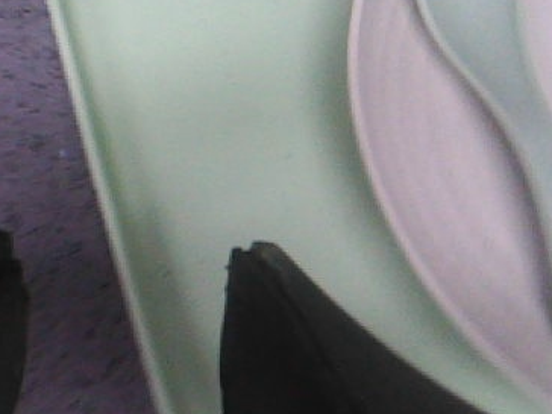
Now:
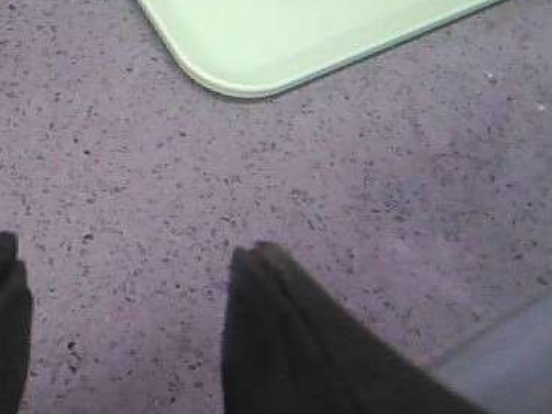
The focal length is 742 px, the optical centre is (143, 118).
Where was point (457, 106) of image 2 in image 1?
out of view
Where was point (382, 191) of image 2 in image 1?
out of view
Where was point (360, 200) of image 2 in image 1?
out of view
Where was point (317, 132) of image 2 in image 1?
out of view
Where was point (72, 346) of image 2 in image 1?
out of view
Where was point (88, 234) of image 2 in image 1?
out of view
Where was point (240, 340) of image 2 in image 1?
on the gripper
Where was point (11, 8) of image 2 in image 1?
out of view
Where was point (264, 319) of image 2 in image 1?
on the gripper
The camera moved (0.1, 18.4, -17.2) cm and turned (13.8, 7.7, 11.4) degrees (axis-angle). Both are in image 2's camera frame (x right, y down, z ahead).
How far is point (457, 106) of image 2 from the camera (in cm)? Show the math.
In image 1: out of view, so can't triangulate
Depth ≈ 33.0 cm
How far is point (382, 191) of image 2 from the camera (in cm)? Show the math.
In image 1: out of view, so can't triangulate
Depth ≈ 30.5 cm
